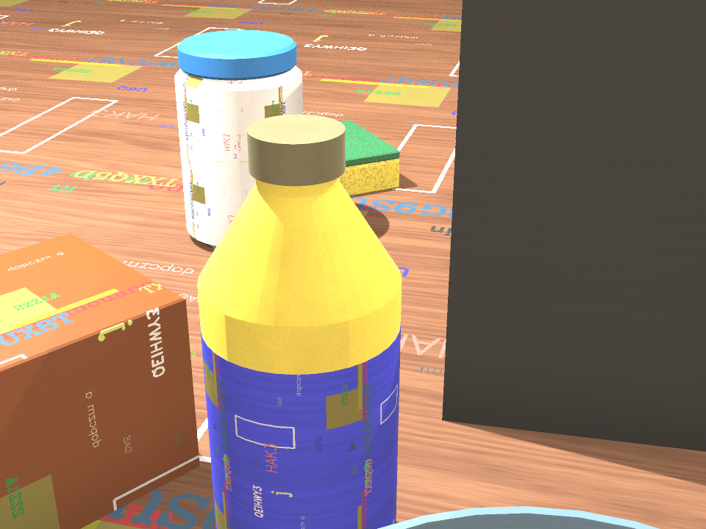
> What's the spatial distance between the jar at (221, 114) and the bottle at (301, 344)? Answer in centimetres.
about 30.4 centimetres
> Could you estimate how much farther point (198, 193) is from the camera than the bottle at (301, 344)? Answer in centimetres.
about 30.6 centimetres
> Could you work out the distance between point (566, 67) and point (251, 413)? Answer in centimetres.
about 17.6 centimetres
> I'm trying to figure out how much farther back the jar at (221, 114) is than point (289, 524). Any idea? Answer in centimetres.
about 24.6 centimetres
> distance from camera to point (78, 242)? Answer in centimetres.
about 42.1 centimetres
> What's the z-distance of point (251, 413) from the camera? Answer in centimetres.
about 30.0 centimetres
